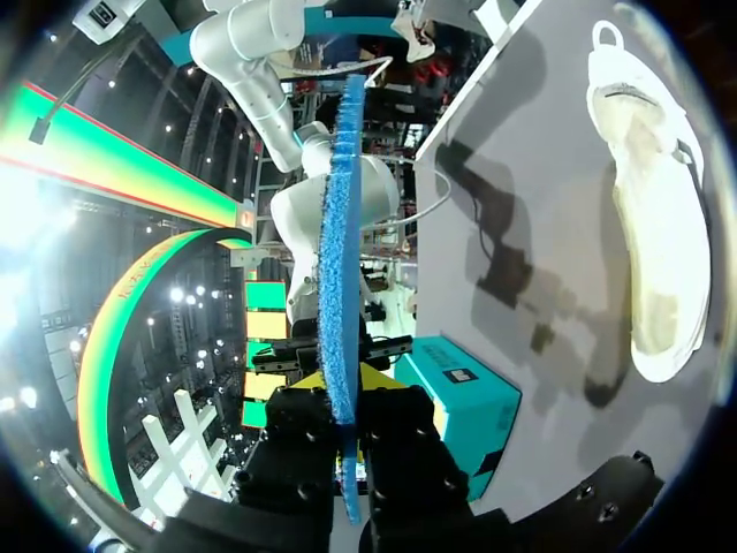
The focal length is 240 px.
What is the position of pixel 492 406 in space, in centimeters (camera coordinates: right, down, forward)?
(20.1, 19.9, 29.5)

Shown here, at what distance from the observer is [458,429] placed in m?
0.29

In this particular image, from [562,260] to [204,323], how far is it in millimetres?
6223

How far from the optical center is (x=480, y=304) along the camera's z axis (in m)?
0.46

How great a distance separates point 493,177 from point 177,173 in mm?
4980

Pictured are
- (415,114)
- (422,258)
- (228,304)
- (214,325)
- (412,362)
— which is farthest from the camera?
(228,304)

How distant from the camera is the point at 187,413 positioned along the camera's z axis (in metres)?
3.44

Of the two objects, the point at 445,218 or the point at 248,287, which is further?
the point at 248,287

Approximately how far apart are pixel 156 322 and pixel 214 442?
352.9cm

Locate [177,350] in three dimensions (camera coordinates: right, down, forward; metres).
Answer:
(-3.902, 1.598, 3.952)

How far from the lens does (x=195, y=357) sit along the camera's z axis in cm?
449.0

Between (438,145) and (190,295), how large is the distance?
5706mm

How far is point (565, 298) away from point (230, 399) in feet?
23.68

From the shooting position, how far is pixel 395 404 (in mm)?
72

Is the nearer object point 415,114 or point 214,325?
point 415,114

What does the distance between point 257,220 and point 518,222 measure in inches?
91.58

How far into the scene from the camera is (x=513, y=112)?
29.0 cm

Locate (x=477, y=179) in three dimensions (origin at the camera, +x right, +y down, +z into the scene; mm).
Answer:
(252, -209, 455)

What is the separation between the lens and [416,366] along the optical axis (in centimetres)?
45.6

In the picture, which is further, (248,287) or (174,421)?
(248,287)

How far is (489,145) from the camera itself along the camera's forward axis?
38.8cm

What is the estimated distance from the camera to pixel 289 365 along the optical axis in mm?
184

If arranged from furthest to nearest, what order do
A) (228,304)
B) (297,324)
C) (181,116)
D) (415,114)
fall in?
(228,304)
(181,116)
(415,114)
(297,324)
